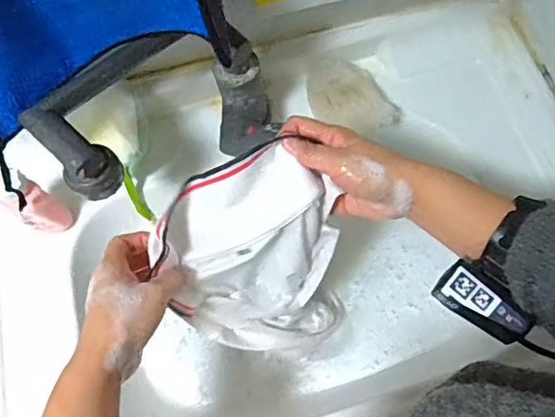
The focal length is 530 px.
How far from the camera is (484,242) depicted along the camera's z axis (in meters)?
0.398

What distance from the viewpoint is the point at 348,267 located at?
0.653 meters

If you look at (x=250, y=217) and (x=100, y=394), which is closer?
(x=100, y=394)

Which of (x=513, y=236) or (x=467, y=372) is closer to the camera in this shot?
(x=467, y=372)

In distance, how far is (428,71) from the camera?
675mm

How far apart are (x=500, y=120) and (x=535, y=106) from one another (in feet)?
0.141

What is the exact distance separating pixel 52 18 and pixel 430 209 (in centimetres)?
32.1

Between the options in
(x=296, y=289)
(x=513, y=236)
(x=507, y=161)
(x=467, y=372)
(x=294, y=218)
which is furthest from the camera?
(x=507, y=161)

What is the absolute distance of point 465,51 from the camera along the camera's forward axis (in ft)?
2.187

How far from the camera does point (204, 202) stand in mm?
457

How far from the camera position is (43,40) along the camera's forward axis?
41.6cm

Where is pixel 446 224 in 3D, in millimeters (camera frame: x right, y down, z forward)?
(135, 13, 416)

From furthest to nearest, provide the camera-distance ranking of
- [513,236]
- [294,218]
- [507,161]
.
[507,161] > [294,218] > [513,236]

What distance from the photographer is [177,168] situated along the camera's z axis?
63.2 centimetres

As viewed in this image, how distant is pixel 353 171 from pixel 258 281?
18.5cm

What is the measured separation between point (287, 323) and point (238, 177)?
0.623 ft

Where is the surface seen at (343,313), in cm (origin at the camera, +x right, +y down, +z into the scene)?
(8.0, 12.4, 63.5)

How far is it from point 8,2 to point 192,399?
44.4 centimetres

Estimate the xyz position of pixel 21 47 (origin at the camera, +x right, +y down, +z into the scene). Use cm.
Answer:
(-18.9, -12.0, 40.9)

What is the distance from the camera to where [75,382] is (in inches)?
15.23

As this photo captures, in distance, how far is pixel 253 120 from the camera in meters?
0.572

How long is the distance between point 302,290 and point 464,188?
0.696ft
